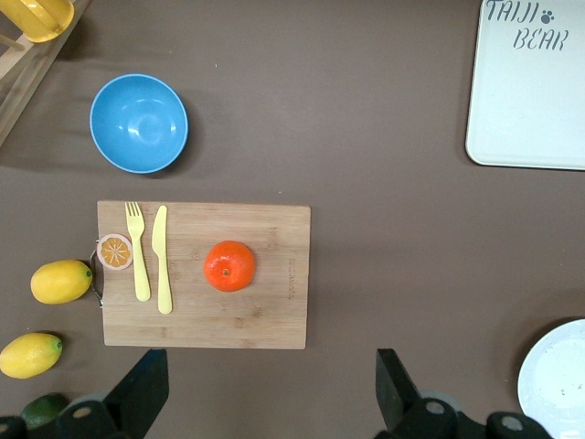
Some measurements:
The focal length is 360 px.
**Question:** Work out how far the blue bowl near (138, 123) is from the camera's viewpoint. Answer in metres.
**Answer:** ~0.527 metres

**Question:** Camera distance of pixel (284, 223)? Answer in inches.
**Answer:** ~21.9 inches

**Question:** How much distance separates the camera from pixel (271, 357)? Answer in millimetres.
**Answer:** ~595 millimetres

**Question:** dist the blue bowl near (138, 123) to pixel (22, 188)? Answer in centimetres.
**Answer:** ~21.4 centimetres

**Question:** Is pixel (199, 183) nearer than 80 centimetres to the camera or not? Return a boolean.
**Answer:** True

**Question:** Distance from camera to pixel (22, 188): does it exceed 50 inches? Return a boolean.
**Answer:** False

